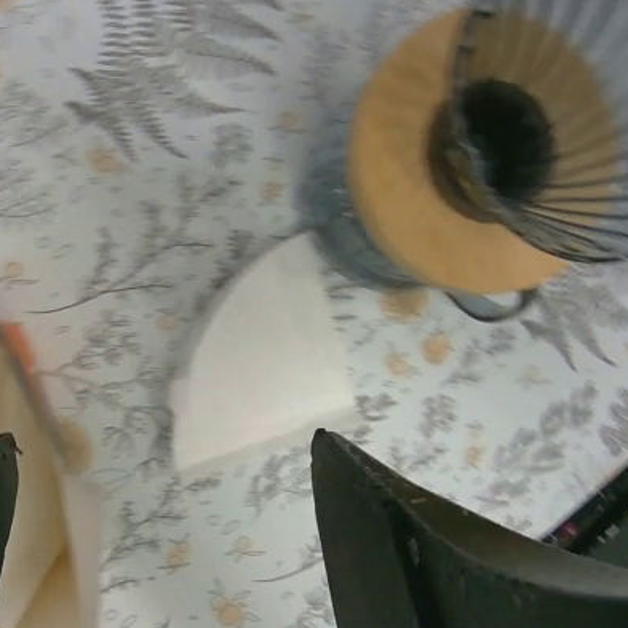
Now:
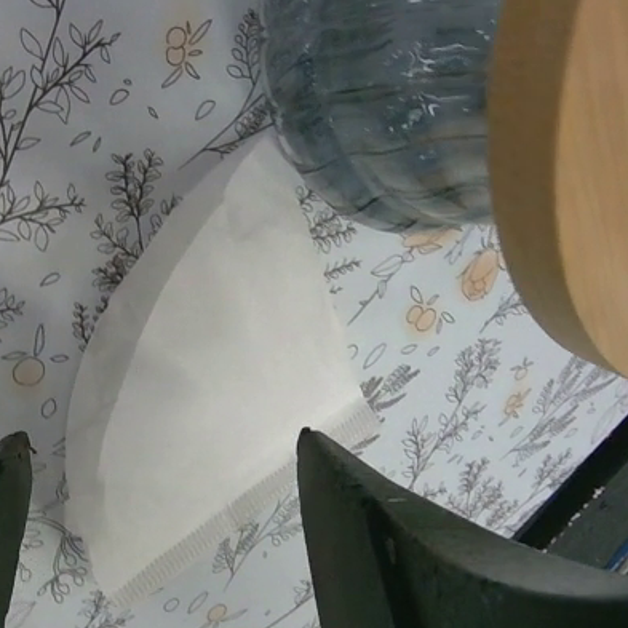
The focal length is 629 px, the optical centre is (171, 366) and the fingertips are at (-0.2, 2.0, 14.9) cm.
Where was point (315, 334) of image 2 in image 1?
[325, 350]
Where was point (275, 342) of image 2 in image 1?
[299, 346]
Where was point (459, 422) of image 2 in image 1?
[429, 454]
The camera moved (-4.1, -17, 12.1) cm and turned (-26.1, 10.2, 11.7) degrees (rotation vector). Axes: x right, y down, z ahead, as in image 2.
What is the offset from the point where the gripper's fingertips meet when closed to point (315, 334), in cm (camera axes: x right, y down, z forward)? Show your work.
Same point in image 1: (325, 350)
Lens distortion: small
Without the rotation = (325, 350) rotated by (26.1, -10.2, -11.7) degrees = (183, 20)
Disparity in y = 20 - 334 = -314 px
Pixels from centre = 20 - 366 = -346 px
Depth = (focal length * move down - pixels from centre * move ahead) / disparity = (629 * (-17) - (-346) * 12.1) / (-314) = (-10693 - (-4186.6)) / (-314) = -6506.4 / (-314) = 20.7 cm
Right of the camera = (x - centre x) * depth / focal length = (315 - 171) * 20.7 / 629 = 4.7 cm
Down from the camera = (y - centre y) * depth / focal length = (334 - 366) * 20.7 / 629 = -1.1 cm
Offset = (right, down, depth) - fingertips = (4.7, -1.1, 20.7) - (-0.2, 2.0, 14.9) = (4.9, -3.1, 5.8) cm
Between the fingers? no
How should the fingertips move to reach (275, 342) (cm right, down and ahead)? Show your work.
Same point in image 1: (299, 346)
Lens distortion: small
Without the rotation = (299, 346) rotated by (26.1, -10.2, -11.7) degrees = (154, 20)
Disparity in y = 20 - 342 = -322 px
Pixels from centre = 20 - 366 = -346 px
Depth = (focal length * move down - pixels from centre * move ahead) / disparity = (629 * (-17) - (-346) * 12.1) / (-322) = (-10693 - (-4186.6)) / (-322) = -6506.4 / (-322) = 20.2 cm
Right of the camera = (x - centre x) * depth / focal length = (275 - 171) * 20.2 / 629 = 3.3 cm
Down from the camera = (y - centre y) * depth / focal length = (342 - 366) * 20.2 / 629 = -0.8 cm
Offset = (right, down, depth) - fingertips = (3.3, -0.8, 20.2) - (-0.2, 2.0, 14.9) = (3.5, -2.8, 5.3) cm
Between the fingers? no
